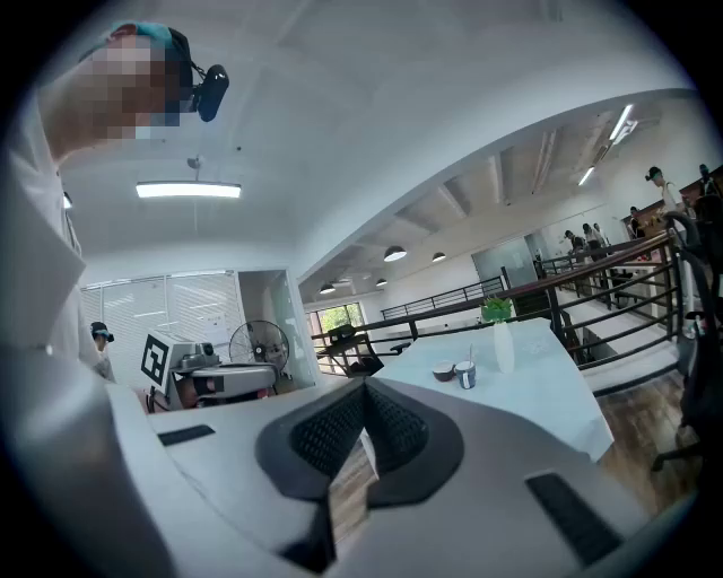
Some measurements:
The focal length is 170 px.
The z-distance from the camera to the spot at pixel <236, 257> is 2.57 meters.
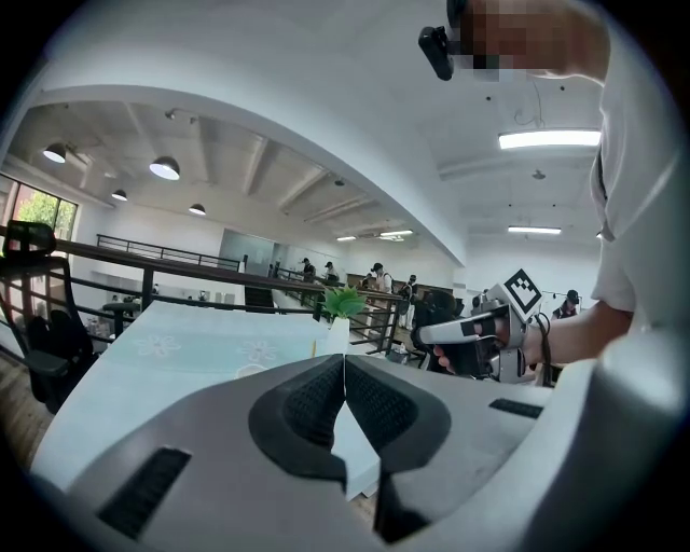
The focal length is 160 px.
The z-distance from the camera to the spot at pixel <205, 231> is 4.82 meters.
